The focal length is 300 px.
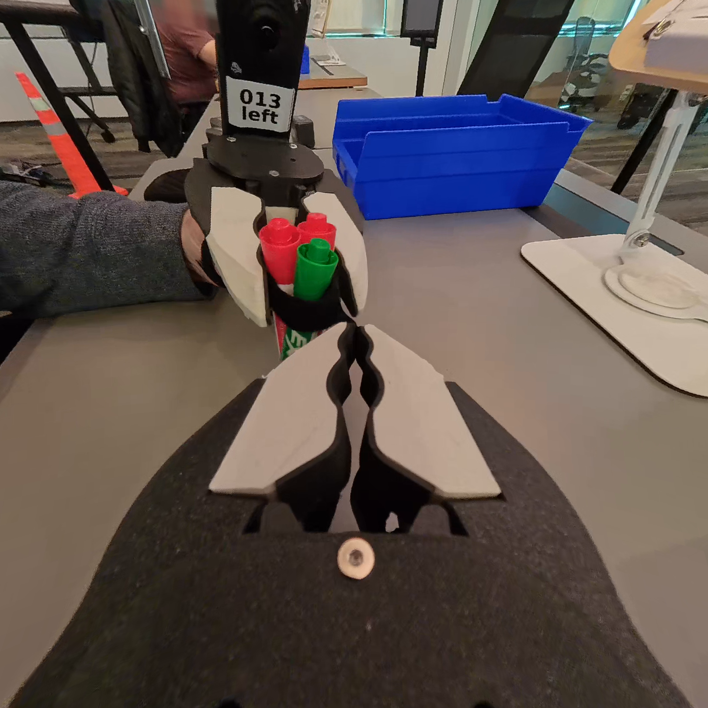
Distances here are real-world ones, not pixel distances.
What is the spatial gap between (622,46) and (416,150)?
188 millimetres

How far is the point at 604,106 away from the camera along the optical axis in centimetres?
431.9

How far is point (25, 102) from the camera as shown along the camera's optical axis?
3271 mm

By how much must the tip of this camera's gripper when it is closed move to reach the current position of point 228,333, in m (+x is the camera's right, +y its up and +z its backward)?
(-0.111, 0.007, -0.118)

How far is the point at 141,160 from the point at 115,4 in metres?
1.652

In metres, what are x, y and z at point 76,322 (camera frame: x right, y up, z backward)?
(-0.251, 0.029, -0.269)

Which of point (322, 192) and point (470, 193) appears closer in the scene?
point (322, 192)

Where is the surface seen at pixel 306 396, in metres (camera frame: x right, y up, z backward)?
(-0.014, -0.012, -0.087)

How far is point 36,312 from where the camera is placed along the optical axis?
266 mm

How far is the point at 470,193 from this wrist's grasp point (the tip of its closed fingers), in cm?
36.9

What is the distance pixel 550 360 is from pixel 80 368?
374 millimetres

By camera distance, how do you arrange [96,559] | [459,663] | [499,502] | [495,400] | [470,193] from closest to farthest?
1. [459,663]
2. [499,502]
3. [96,559]
4. [495,400]
5. [470,193]

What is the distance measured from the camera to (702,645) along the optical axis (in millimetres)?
129

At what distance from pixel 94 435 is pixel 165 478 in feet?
0.612

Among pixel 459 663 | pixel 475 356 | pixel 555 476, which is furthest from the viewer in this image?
pixel 475 356

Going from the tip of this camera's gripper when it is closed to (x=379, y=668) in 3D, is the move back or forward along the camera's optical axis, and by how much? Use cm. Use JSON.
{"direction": "back", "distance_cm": 10.4}

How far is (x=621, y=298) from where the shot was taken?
0.285m

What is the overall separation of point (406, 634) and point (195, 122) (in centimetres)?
248.2

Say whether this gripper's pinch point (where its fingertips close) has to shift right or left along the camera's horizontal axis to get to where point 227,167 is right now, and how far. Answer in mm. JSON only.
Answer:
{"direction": "left", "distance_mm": 75}

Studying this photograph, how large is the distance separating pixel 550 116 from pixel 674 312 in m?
0.326

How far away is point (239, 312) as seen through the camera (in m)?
0.279

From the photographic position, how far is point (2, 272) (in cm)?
23.4

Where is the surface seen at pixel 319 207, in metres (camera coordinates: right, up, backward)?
(-0.021, 0.089, -0.181)

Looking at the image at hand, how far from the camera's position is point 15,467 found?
7.14 inches

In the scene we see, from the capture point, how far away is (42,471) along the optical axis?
7.08 inches

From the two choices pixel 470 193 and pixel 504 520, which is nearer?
pixel 504 520

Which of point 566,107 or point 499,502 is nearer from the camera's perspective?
point 499,502
